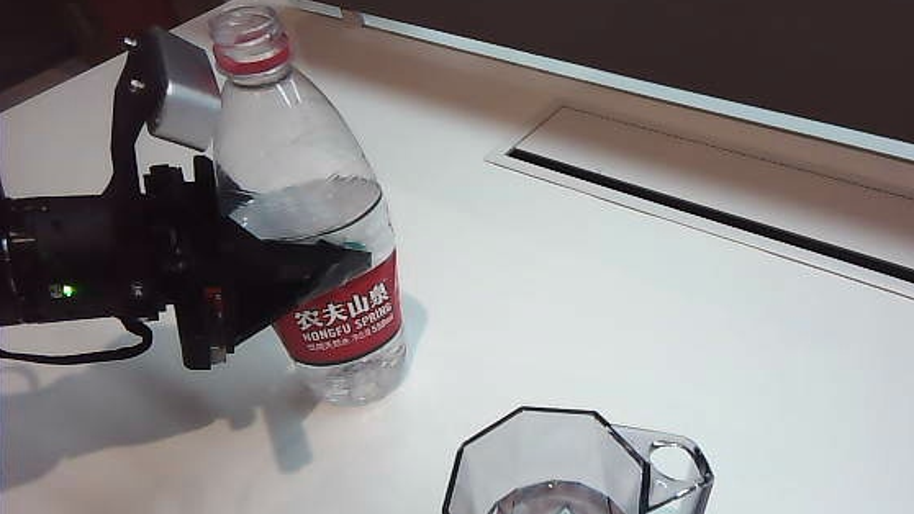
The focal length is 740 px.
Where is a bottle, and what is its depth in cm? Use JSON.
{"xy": [295, 175], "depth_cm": 34.8}
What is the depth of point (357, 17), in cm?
85.6
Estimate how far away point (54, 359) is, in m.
0.49
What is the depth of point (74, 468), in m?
0.45
